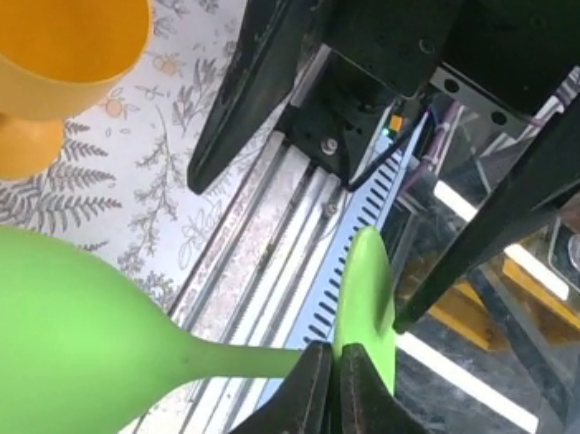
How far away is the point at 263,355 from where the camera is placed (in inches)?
6.90

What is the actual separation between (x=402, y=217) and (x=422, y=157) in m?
0.07

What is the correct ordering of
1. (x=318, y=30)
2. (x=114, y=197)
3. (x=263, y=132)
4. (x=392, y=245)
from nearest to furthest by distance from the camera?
(x=318, y=30) < (x=114, y=197) < (x=263, y=132) < (x=392, y=245)

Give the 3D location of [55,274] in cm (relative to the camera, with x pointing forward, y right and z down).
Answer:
(18.0, -6.4, 1.6)

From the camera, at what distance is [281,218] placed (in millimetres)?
528

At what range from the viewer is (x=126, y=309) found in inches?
7.11

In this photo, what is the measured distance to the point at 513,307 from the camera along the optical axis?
64.8cm

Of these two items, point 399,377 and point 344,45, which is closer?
point 344,45

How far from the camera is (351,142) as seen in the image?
57.2 centimetres

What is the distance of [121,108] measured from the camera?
481 mm

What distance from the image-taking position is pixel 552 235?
711 millimetres

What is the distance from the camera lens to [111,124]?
474 millimetres

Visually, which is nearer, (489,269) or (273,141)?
(273,141)

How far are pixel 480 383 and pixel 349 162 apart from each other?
0.814 feet

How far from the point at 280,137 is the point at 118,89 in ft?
0.44

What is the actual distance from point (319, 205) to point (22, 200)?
0.761ft

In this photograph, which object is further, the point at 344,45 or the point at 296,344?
the point at 296,344

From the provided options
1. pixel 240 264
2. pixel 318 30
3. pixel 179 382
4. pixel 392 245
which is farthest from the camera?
pixel 392 245

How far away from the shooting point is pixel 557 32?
176mm

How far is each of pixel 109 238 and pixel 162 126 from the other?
0.10m

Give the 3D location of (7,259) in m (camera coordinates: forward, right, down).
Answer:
(0.180, -0.077, 0.012)

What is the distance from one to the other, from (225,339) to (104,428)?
29.9 cm

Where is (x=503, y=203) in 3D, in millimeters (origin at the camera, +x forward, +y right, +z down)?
(169, 57, -4)
